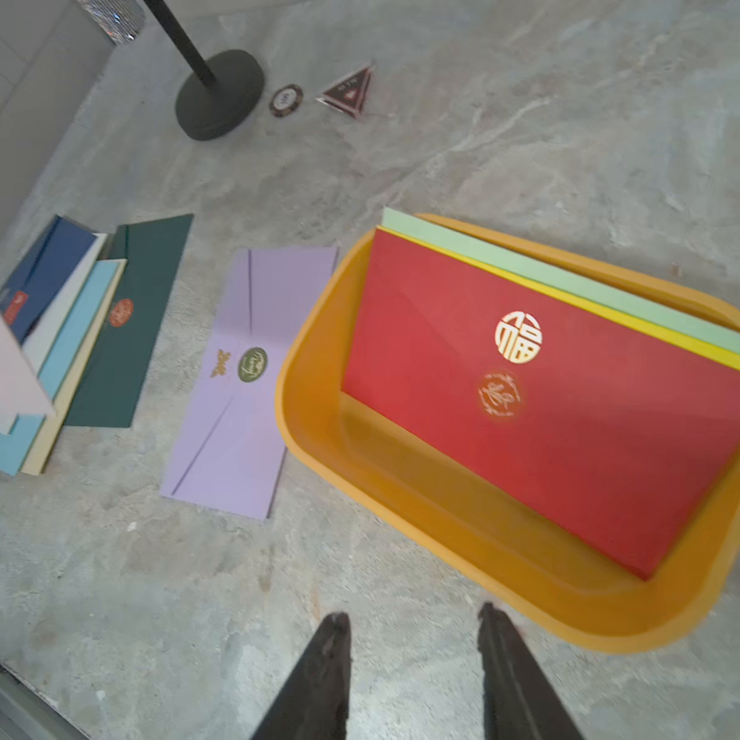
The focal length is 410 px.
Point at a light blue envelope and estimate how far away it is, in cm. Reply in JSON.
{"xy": [0, 451], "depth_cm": 41.9}
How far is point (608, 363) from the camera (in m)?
0.210
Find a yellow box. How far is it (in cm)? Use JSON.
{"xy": [427, 479], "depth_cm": 28.1}
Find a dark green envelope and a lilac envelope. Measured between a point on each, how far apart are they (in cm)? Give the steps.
Dark green envelope: pixel (148, 245), depth ≈ 45.7 cm
Lilac envelope: pixel (230, 448), depth ≈ 33.9 cm
Gap in the image plane ≈ 24.1 cm
Depth gap = 45.7 - 33.9 = 11.8 cm
Total distance = √(gap in the image plane² + depth gap²) = √(24.1² + 11.8²) = 26.8 cm
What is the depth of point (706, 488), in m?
0.198
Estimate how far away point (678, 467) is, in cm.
20.2
